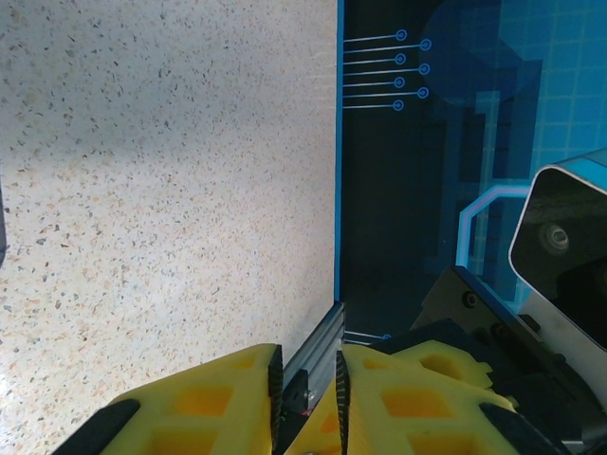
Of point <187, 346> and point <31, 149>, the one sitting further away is point <187, 346>.
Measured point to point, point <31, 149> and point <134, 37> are 9.5 cm apart.
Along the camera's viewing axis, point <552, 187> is 9.9 cm out.
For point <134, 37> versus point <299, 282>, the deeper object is point <299, 282>.
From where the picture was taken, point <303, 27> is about 45.4 cm away.
